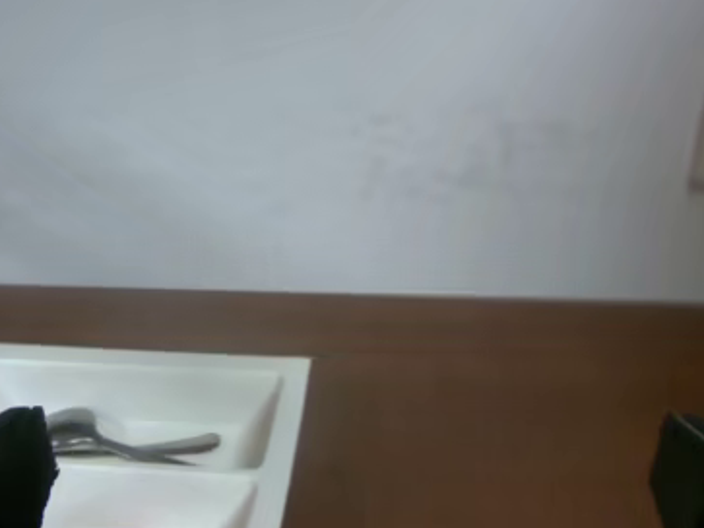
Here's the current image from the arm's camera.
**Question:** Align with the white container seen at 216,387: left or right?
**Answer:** Going by the photo, left.

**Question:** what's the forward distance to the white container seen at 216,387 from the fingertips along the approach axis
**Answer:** Close to 29.7 centimetres.

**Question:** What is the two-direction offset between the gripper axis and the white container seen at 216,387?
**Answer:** The gripper should go 9.8 centimetres to the left and 24.2 centimetres down.

